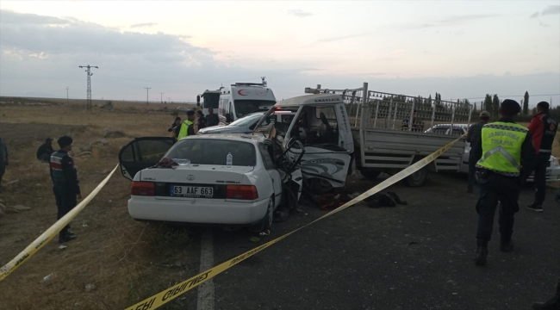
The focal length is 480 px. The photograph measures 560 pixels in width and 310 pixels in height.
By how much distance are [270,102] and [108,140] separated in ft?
28.7

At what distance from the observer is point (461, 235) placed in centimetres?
654

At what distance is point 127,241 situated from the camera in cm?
637

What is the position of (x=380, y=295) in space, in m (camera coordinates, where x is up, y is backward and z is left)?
(-1.30, -4.40, -0.93)

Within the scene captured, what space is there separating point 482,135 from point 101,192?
30.2ft

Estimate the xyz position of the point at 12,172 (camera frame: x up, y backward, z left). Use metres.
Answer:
(-0.53, -14.45, 8.10)

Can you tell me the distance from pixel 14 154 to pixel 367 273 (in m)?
18.4

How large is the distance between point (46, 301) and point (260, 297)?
2182 millimetres

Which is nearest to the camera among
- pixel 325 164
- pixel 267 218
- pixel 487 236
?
pixel 487 236

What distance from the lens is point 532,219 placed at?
7613 millimetres

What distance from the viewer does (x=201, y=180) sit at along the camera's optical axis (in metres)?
5.83

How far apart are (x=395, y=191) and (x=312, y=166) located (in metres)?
2.31

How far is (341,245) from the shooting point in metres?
6.04

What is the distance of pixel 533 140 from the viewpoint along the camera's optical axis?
7.81 meters

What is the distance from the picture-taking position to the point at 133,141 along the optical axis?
324 inches

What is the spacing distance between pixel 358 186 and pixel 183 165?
5640 mm

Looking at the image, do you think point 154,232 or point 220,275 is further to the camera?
point 154,232

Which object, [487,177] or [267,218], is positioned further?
[267,218]

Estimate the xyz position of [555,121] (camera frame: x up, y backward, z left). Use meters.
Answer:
(0.55, -7.93, -4.58)

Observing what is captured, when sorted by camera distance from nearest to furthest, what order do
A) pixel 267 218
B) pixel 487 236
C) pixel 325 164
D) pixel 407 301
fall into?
1. pixel 407 301
2. pixel 487 236
3. pixel 267 218
4. pixel 325 164

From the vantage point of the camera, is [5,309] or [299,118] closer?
[5,309]

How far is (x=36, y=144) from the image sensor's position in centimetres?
2277

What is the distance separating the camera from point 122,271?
5270 millimetres
